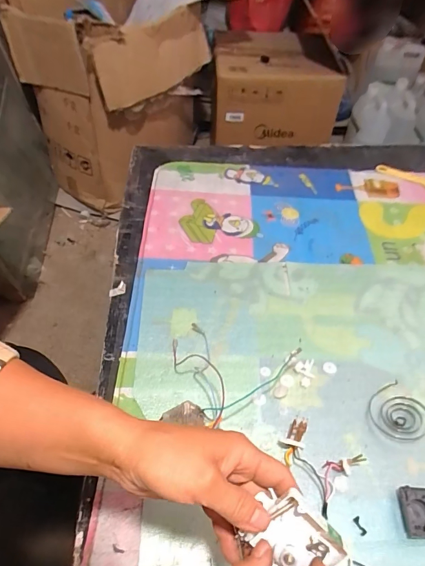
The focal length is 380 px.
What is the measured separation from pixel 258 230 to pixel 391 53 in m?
1.009

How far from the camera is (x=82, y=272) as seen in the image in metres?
1.107

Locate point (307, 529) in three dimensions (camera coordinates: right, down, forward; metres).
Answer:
(0.068, 0.177, 0.242)

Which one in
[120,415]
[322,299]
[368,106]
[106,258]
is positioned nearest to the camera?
[120,415]

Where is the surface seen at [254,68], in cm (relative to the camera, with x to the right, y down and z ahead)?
(11.4, -56.9, 118.7)

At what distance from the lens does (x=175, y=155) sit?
966 mm

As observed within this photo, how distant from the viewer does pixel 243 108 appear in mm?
1180

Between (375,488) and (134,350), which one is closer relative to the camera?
(375,488)

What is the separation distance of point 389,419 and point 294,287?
0.273 m

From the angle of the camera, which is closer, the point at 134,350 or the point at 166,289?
the point at 134,350

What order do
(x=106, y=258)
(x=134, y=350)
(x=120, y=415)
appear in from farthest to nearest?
(x=106, y=258) > (x=134, y=350) > (x=120, y=415)

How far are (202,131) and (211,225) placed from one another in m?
0.905

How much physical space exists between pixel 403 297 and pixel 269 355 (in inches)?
10.63

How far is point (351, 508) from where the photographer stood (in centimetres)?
41.0

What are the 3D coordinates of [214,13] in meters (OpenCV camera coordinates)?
(0.005, -0.868, 1.474)

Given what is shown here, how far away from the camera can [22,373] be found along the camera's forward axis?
0.284 meters

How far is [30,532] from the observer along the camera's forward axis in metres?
0.615

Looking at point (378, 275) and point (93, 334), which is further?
point (93, 334)

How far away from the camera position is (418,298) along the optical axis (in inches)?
26.10

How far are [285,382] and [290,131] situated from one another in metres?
0.896

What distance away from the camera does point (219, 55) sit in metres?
1.212

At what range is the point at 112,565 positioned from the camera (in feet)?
1.196

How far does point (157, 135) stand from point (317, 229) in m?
0.604
